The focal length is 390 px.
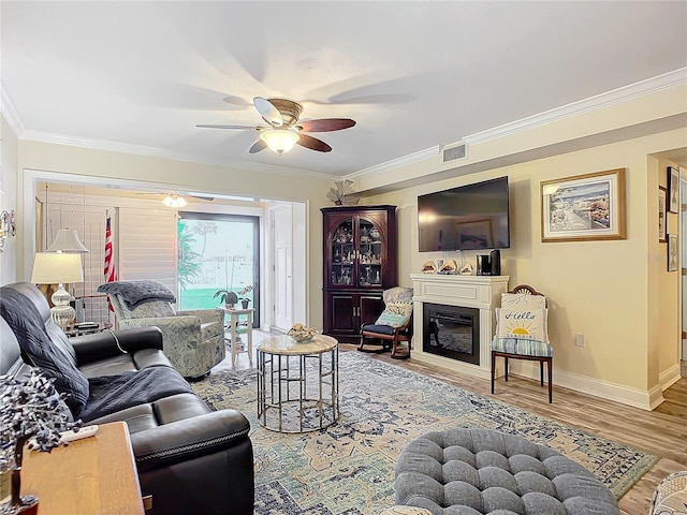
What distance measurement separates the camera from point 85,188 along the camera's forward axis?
223 inches

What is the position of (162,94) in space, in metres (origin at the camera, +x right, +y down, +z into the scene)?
(-1.41, -1.26, 3.04)

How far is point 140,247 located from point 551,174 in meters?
5.70

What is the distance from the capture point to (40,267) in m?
3.58

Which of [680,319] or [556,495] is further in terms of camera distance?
[680,319]

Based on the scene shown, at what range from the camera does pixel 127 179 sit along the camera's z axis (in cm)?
444

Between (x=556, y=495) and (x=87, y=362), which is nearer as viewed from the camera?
(x=556, y=495)

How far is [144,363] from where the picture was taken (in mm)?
2943

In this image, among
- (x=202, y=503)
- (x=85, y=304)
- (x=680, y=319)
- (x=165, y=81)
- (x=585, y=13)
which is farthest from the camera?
(x=85, y=304)

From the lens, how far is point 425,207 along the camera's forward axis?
498 cm

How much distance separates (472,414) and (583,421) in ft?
2.68

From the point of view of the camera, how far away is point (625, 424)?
2.94 metres

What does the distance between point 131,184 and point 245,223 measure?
2784mm

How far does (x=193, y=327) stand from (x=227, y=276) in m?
3.13

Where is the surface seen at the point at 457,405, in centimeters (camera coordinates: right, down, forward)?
(97, 125, 330)

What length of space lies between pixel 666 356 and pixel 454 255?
227 cm

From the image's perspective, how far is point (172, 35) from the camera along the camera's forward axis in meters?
2.24

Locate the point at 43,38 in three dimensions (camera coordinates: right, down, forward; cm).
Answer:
(-174, -127, 226)

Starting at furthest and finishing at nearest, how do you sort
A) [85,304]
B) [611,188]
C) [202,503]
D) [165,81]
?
[85,304]
[611,188]
[165,81]
[202,503]

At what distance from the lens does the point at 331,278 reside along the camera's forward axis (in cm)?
595

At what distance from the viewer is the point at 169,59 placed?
2.50 metres

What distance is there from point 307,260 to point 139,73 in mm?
3590

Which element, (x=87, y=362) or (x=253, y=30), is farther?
(x=87, y=362)
